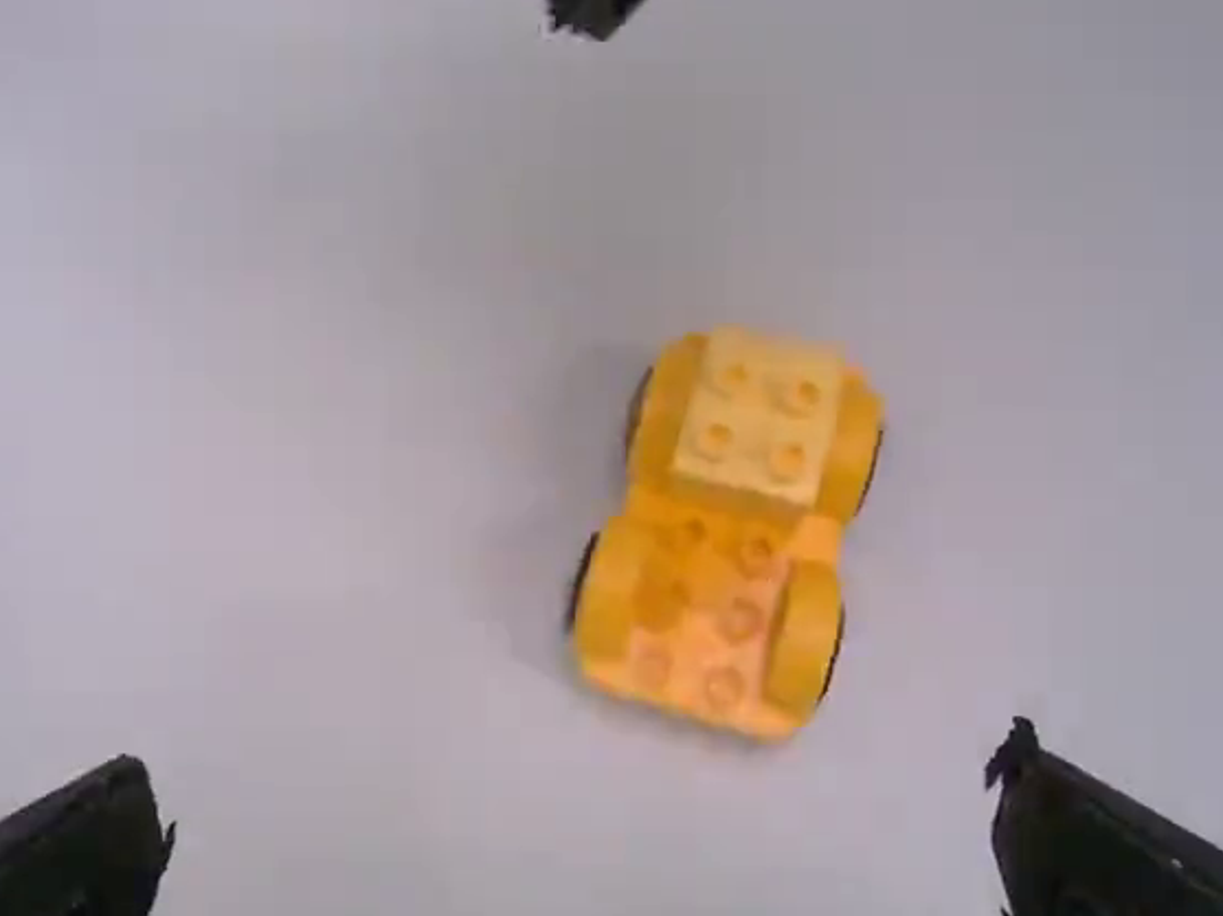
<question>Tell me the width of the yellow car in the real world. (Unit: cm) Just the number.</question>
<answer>5.1</answer>
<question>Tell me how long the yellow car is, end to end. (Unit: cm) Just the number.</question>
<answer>8.8</answer>
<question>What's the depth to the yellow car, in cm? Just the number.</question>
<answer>19.6</answer>
